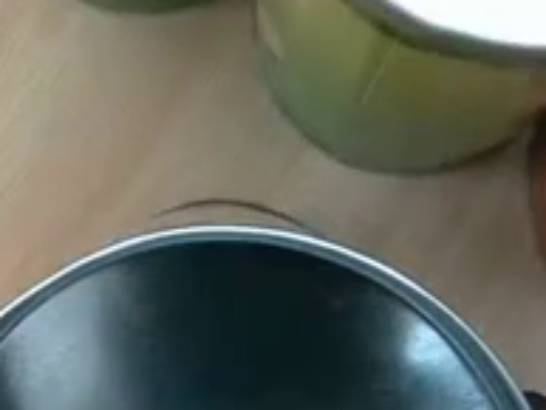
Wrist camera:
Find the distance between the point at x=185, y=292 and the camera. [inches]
3.7 in
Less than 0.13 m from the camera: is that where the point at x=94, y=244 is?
no
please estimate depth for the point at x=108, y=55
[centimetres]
20.2 cm
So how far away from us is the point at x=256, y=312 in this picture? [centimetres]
9.4 cm
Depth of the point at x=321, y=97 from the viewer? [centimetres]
16.1 cm
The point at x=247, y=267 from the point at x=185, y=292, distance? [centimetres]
0.7 cm
